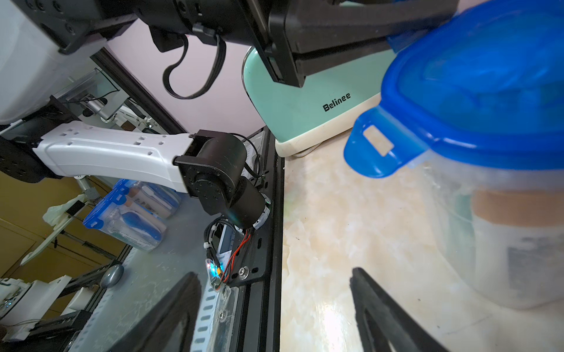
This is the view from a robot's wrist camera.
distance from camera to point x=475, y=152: 6.5 centimetres.
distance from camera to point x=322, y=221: 26.1 centimetres.
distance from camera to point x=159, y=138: 26.6 centimetres.
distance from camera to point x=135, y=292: 40.5 centimetres.
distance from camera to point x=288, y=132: 36.3 centimetres.
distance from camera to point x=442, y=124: 7.2 centimetres.
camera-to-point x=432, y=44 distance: 9.4 centimetres.
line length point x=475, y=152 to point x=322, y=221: 20.8 centimetres.
